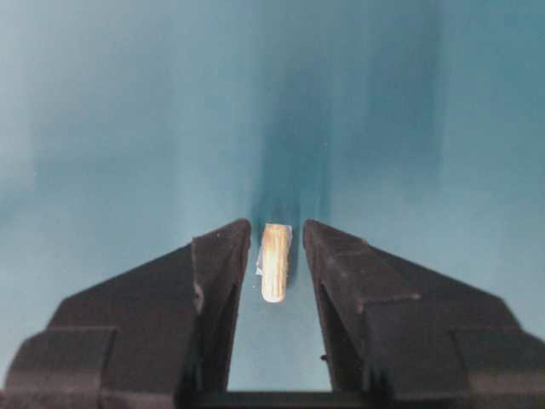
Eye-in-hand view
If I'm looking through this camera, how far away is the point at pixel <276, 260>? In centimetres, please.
Maybe 17.0 cm.

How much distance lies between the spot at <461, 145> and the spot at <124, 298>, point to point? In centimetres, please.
Just about 12.9 cm.

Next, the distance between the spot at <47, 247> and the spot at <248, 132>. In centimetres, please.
7.9 cm or so.

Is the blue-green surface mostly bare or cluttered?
The surface is mostly bare.

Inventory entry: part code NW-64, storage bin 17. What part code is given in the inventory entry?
The part code is NW-64.

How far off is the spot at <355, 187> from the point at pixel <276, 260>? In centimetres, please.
They're about 3.8 cm apart.

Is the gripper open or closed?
It is open.

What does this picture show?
Two dark gripper fingers reach over a plain blue-green surface, with a small tan, elongated piece lying between them.

